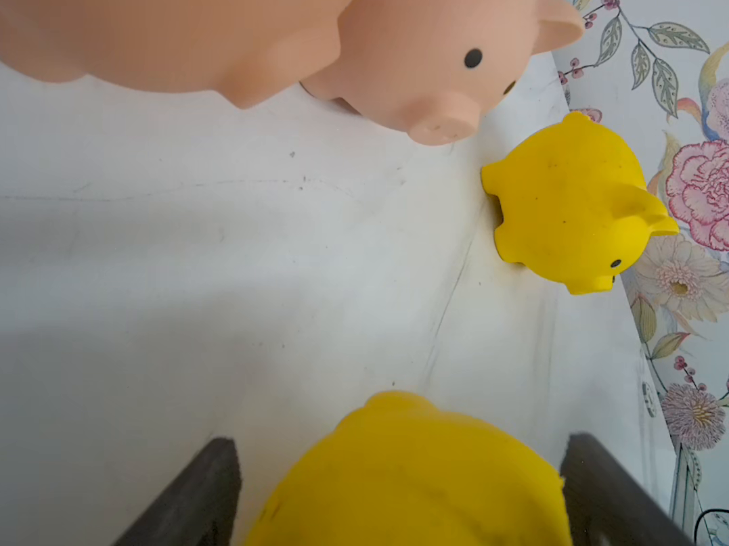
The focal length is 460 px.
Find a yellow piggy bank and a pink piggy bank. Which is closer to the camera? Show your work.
Yellow piggy bank: pixel (581, 210), depth: about 29.2 cm
Pink piggy bank: pixel (450, 15), depth: about 16.3 cm
Depths: 16.3 < 29.2
Answer: pink piggy bank
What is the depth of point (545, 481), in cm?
10.3
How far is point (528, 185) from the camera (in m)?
0.315
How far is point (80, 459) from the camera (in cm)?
10.6
